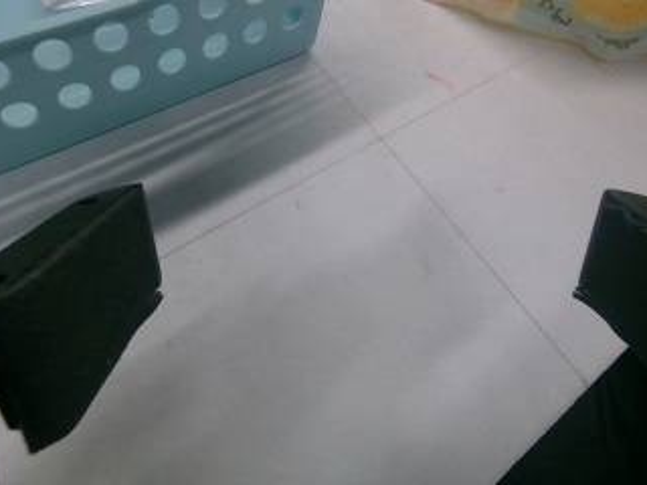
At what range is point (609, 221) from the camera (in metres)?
0.077

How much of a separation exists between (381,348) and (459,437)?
3.3 cm

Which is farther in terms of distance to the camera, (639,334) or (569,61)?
(569,61)

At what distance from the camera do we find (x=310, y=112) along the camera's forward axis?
0.164 m

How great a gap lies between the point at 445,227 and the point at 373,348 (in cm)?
5.1

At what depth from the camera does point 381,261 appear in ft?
0.468

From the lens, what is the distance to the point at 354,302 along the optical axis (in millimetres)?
136

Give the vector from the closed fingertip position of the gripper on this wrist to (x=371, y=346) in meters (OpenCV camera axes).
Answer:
(0.006, 0.036, 0.023)

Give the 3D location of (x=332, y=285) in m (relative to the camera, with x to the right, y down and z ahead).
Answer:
(0.003, 0.014, 0.137)

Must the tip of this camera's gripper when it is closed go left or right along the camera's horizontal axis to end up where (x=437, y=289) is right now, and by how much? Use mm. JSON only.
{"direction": "right", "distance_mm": 28}

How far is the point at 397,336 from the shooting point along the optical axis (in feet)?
0.437

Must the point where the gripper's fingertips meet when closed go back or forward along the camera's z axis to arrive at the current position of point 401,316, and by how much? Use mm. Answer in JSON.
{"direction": "forward", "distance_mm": 29}

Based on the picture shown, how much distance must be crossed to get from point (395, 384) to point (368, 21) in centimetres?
15.0

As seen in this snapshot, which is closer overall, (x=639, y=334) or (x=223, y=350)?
(x=639, y=334)

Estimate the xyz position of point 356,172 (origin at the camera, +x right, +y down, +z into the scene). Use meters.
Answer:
(0.012, -0.025, 0.156)

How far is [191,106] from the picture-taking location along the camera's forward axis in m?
0.158

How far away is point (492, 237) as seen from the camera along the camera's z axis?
0.152 meters

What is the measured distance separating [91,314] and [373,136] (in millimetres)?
120

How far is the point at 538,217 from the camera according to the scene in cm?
15.8

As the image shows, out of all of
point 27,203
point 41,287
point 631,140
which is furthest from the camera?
point 631,140

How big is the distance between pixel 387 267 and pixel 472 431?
0.178 ft

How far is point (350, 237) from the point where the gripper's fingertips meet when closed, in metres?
0.038

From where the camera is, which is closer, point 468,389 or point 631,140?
point 468,389

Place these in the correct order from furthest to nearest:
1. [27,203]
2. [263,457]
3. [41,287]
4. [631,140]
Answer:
[631,140] → [27,203] → [263,457] → [41,287]

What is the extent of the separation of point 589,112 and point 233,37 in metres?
0.150

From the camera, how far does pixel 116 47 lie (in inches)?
4.80

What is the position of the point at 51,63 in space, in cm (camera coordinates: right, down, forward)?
(-7.0, -4.6, 11.5)
